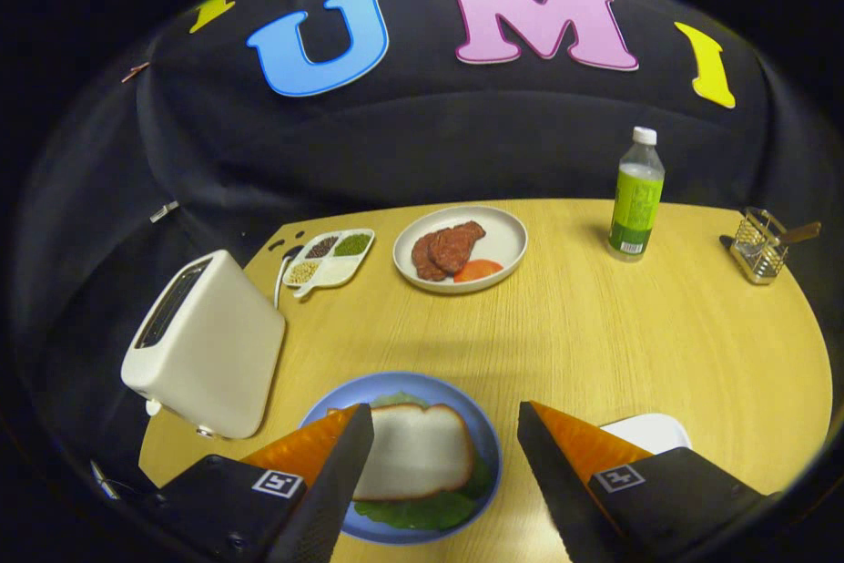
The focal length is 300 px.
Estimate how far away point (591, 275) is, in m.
0.376
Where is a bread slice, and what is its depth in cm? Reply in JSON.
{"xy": [422, 456], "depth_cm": 21.6}
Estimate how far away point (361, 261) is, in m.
0.486
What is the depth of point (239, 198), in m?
0.656
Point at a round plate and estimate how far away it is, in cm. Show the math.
Position in the image: (502, 244)
Edge pixels: (394, 260), (527, 238)
Size in the image = √((527 - 394)² + (260 - 238)²) = 135 px
True size ≈ 20.5 cm
Distance from the camera = focal length · true size / size in the image = 300 · 20.5 / 135 = 45.6 cm
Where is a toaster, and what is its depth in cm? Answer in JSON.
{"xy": [198, 365], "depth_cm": 19.9}
